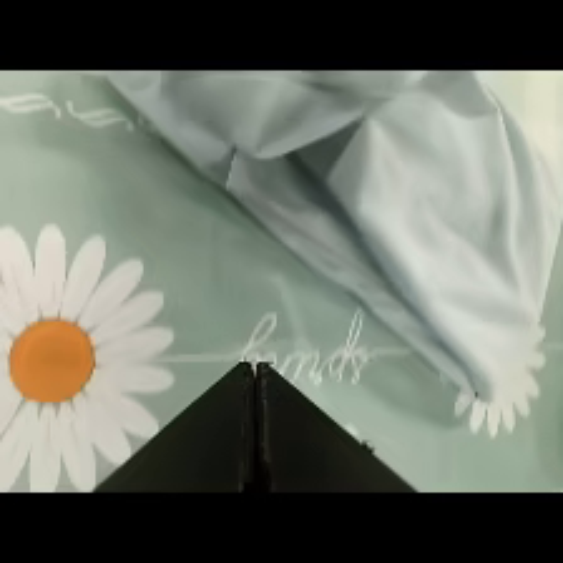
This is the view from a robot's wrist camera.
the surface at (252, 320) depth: 33.5 cm
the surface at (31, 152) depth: 27.7 cm
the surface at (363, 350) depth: 37.7 cm
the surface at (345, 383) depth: 36.7 cm
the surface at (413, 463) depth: 39.3 cm
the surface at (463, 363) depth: 42.4 cm
